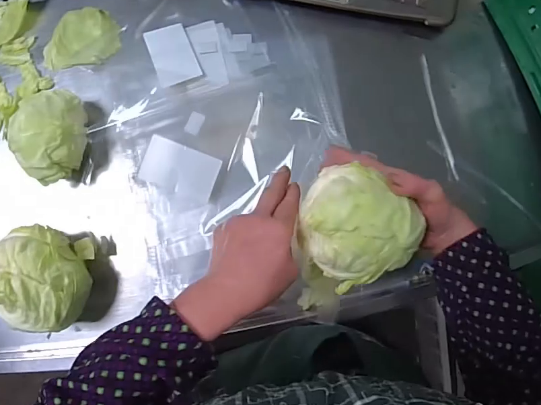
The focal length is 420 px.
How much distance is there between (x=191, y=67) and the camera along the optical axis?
51.2cm

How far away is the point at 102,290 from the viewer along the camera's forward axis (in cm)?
50.2

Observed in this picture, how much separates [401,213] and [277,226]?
0.11 metres

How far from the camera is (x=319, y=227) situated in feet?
1.14

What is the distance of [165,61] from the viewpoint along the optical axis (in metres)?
0.51

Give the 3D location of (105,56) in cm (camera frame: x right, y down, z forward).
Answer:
(-22.8, -19.9, 51.0)

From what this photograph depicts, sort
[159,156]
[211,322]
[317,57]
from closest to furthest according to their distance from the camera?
[211,322], [159,156], [317,57]

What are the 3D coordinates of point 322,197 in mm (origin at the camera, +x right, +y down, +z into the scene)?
(44, -5, 350)

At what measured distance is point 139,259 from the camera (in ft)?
1.72

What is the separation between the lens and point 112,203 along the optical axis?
52.9 cm

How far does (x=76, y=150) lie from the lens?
45.3 centimetres

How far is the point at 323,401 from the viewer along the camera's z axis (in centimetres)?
24.8

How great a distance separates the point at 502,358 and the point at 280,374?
0.712 feet

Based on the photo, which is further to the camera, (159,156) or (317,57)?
(317,57)

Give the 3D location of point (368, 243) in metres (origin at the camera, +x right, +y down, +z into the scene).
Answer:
(0.083, 0.035, 0.342)

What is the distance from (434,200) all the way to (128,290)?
394 mm

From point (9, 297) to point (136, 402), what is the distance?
204 millimetres

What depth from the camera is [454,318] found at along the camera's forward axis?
38.9 cm

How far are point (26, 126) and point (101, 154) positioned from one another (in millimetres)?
110

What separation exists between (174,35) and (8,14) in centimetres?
29.9

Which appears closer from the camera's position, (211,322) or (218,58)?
(211,322)

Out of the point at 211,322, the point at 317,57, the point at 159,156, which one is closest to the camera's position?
the point at 211,322

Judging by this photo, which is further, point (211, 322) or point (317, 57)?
point (317, 57)
